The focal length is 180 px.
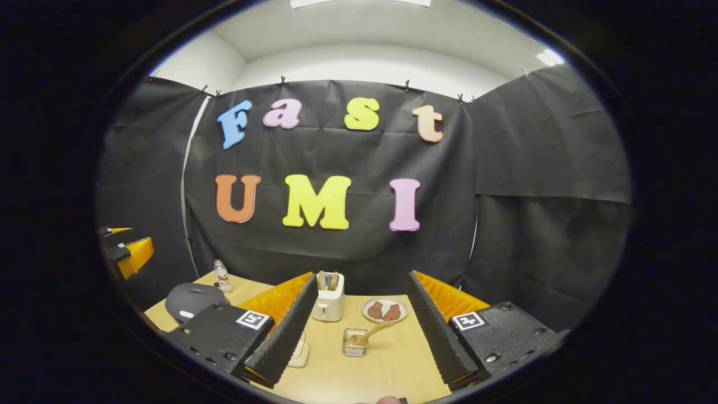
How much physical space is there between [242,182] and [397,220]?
898mm

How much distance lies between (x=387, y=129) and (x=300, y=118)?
513 millimetres

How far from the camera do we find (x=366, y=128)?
953 mm

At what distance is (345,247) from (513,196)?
0.938m

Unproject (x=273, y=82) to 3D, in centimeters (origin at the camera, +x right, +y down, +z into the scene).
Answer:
(-62.6, -100.5, 88.9)

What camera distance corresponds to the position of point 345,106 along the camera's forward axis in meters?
0.939

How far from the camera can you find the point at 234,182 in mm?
853

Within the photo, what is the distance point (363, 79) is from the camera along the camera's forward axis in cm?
96.6

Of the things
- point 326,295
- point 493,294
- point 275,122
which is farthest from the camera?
point 275,122

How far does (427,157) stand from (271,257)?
108.9 centimetres

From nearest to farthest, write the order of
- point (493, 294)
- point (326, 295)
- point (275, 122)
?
point (326, 295) < point (493, 294) < point (275, 122)

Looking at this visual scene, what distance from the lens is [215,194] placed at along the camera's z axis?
32.41 inches

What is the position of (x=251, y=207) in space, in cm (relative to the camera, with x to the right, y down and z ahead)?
(-60.5, 0.9, 87.5)

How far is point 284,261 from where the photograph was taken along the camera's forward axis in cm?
88.9

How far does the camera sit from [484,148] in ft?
2.841

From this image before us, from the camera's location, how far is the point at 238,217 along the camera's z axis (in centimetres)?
85.4

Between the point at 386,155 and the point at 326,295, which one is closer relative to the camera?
the point at 326,295

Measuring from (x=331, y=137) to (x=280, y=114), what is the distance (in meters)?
0.381

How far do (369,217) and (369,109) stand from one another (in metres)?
0.731

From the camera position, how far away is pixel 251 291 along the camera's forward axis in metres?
0.694

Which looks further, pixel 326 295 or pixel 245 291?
pixel 245 291

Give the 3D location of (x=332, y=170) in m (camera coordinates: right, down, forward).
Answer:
(-0.152, -0.215, 0.941)

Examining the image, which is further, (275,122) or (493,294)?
(275,122)
